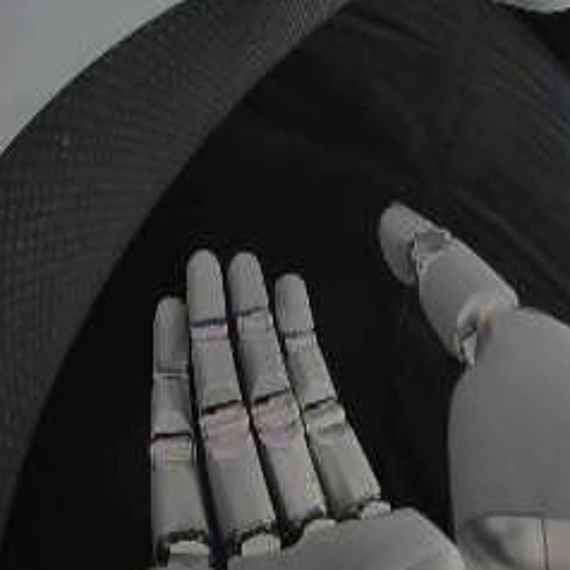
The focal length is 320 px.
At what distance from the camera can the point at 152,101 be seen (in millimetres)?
248

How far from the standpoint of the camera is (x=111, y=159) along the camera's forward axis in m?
0.233

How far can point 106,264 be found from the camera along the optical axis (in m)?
0.284

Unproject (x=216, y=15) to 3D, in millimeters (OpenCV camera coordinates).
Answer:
(-73, -190, 262)

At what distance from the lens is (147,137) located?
0.266 metres

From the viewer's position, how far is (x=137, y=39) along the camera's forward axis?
0.640 feet

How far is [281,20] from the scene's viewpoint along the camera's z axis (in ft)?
1.276

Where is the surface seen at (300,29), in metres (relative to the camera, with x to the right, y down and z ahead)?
(0.004, -0.322, 0.467)

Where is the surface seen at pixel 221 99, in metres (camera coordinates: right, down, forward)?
(-0.081, -0.170, 0.363)

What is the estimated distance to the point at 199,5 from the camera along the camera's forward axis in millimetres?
234

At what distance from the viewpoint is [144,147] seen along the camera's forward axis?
270 millimetres

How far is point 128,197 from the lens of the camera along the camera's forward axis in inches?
10.93
